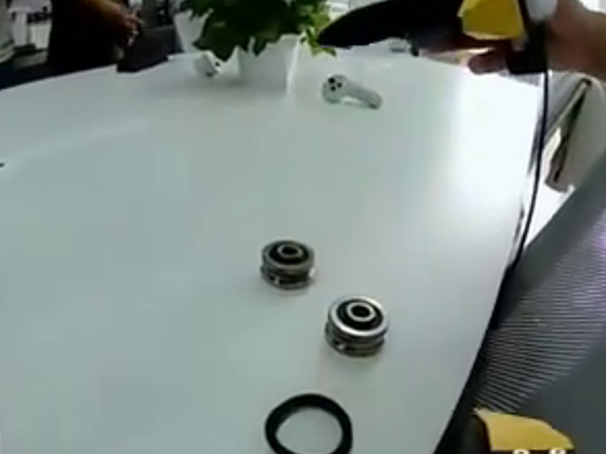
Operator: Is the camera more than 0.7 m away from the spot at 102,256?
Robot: Nope.
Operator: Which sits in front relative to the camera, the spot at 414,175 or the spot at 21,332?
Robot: I'd say the spot at 21,332.
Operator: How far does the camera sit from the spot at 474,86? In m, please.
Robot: Roughly 1.402 m from the viewpoint.
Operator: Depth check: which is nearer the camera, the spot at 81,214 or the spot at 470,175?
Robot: The nearer one is the spot at 81,214.
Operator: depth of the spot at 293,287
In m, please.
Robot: Approximately 0.332 m.
